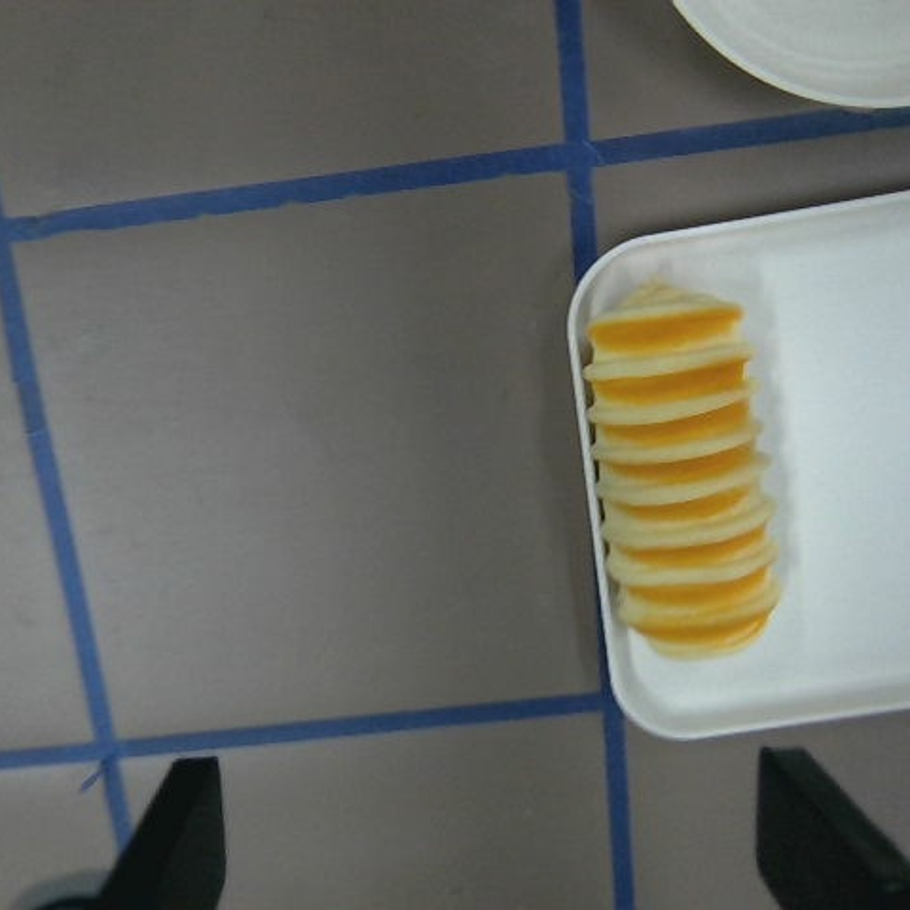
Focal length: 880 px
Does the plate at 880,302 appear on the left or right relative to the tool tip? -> right
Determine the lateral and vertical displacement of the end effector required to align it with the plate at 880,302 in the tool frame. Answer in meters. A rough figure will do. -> Move the gripper 0.17 m right and 0.10 m up.
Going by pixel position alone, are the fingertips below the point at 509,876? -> No.
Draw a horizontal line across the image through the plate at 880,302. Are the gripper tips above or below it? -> In the image, the gripper tips are below the plate at 880,302.
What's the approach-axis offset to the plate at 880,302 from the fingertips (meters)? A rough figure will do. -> About 0.21 m, forward only.
